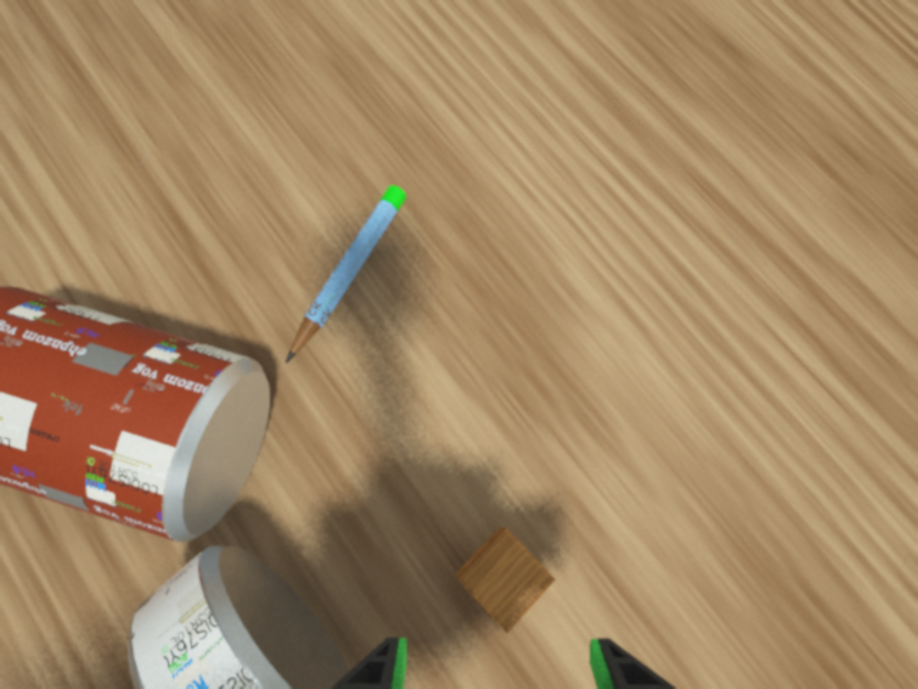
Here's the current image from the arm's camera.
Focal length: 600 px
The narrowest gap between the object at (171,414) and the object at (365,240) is 1.8 centimetres.
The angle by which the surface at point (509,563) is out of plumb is 90°.
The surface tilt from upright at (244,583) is 0°.
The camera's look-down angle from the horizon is 74°.
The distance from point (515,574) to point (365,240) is 16.8 centimetres.
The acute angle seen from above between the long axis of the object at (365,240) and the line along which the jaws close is 62°.
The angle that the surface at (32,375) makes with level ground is 5°.
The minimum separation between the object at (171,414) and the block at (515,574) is 10.0 centimetres.
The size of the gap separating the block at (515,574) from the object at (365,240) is 12.2 centimetres.
